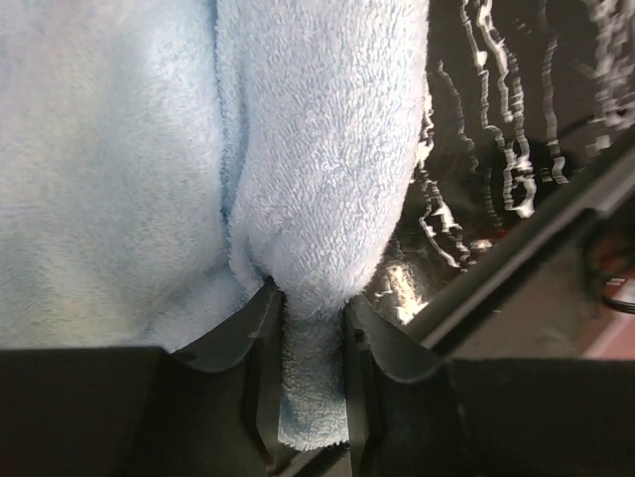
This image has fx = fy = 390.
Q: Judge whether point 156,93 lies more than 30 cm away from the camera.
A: No
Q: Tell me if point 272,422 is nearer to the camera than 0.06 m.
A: No
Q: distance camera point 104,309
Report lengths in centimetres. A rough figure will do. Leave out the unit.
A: 12
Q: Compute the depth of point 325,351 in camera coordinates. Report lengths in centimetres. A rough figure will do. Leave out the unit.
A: 12
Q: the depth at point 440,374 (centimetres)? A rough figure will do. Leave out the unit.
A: 4
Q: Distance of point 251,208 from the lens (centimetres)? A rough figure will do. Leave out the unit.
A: 11
